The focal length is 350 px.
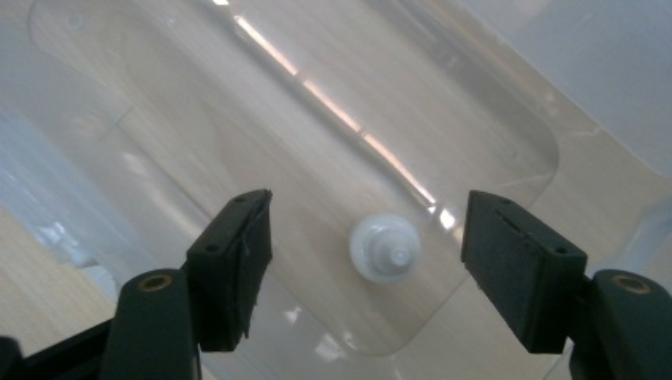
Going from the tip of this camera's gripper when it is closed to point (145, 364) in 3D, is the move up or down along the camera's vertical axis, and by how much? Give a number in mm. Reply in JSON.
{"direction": "down", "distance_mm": 18}

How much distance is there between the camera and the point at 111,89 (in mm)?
208

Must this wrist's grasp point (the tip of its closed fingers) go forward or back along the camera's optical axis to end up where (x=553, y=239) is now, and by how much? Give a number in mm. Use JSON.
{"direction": "back", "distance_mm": 39}

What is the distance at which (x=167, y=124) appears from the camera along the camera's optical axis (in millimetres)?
206

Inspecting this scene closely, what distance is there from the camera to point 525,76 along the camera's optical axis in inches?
8.13

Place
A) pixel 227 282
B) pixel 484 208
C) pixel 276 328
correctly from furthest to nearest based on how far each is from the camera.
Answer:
pixel 276 328 > pixel 484 208 > pixel 227 282

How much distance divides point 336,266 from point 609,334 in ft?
0.50

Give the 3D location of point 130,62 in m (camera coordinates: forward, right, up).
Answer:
(0.209, -0.125, 0.078)

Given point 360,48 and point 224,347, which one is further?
point 360,48

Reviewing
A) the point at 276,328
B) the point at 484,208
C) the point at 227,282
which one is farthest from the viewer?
the point at 276,328

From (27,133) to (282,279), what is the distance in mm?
178

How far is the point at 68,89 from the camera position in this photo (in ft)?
0.68

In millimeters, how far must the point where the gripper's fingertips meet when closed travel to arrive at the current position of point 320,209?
91

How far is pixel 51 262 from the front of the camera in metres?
0.20

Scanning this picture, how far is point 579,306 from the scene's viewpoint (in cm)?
6.8

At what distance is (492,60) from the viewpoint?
0.21 m

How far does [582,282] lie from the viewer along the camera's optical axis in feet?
0.23

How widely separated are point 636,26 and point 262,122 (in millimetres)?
234

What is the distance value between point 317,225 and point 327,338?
65 mm

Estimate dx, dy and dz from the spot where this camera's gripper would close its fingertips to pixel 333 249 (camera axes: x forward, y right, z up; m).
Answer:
(0.088, -0.010, -0.028)

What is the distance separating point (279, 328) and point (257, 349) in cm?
1.7

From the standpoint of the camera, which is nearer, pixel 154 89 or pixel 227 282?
pixel 227 282

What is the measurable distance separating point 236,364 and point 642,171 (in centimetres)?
26.4

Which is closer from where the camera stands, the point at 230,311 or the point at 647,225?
the point at 230,311

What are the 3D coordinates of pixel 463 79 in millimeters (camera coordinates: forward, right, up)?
(207, 77, 66)

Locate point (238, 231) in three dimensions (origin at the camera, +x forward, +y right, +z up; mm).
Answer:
(78, -22, -10)

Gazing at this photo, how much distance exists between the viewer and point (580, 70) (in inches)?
8.14
